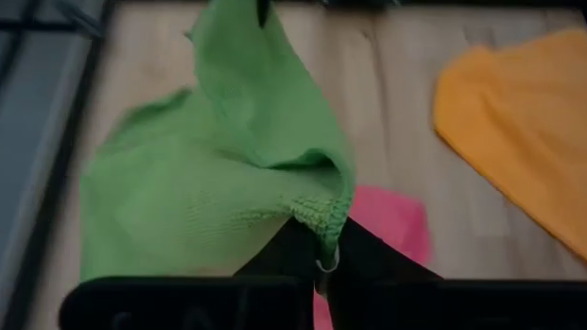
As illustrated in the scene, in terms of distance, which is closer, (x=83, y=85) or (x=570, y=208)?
(x=570, y=208)

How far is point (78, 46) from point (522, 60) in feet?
2.013

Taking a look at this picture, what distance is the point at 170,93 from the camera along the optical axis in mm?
405

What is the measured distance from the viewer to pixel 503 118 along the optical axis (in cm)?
39.0

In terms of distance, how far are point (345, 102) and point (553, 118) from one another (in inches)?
10.66

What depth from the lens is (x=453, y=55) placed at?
1.441ft

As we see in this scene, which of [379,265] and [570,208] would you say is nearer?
[379,265]

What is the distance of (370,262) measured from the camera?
0.210 ft

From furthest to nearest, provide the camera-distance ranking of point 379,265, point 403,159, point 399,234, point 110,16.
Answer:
1. point 110,16
2. point 403,159
3. point 399,234
4. point 379,265

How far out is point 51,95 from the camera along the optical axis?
41.7 centimetres

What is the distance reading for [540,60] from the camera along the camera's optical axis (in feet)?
1.396

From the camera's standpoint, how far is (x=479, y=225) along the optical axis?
35.2 centimetres

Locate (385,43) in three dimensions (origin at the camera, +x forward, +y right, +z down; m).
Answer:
(0.444, 0.133, -0.177)

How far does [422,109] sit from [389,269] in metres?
0.390

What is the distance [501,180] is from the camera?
37.0 centimetres

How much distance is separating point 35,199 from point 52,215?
0.024 meters

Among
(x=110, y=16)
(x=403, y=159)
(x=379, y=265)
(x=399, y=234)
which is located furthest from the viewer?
(x=110, y=16)

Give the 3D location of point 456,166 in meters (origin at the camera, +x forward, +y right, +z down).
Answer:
(0.378, 0.202, 0.002)

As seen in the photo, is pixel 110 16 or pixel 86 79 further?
pixel 110 16

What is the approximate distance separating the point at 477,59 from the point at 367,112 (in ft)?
0.568

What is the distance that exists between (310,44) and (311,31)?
0.025 m

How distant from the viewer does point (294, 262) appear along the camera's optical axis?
6.4 cm

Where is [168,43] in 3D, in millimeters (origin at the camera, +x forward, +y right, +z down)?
(436, -178, -174)
